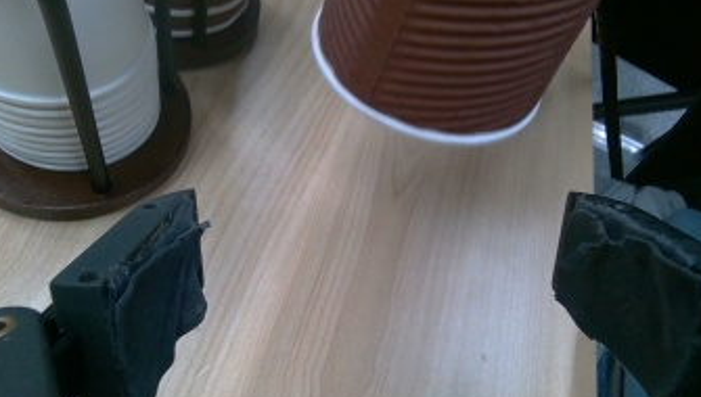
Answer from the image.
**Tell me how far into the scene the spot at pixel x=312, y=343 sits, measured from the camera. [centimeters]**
19.9 cm

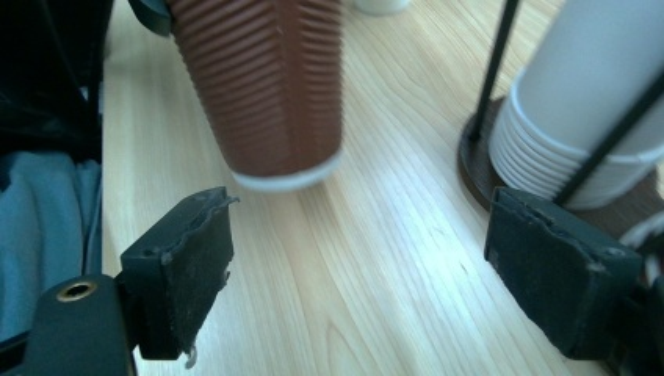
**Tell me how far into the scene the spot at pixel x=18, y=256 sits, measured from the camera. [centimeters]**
17.6 cm

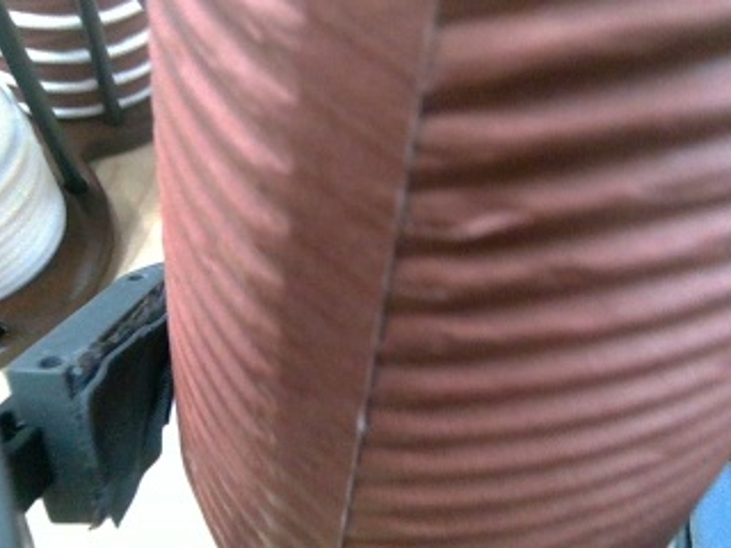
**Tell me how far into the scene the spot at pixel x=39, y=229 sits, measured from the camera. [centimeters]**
17.0 cm

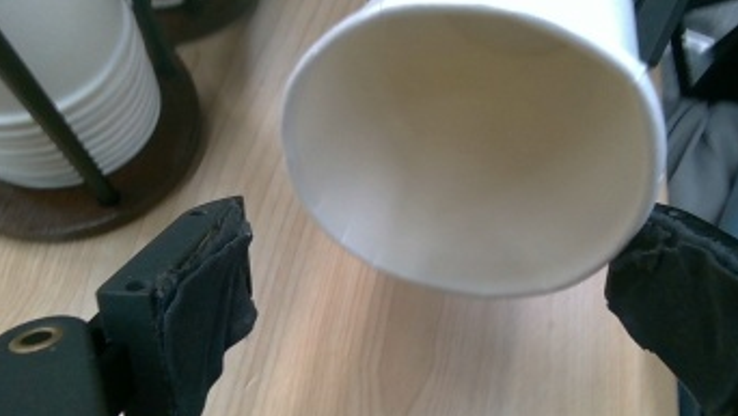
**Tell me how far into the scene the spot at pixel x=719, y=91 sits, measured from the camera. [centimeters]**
37.7 cm

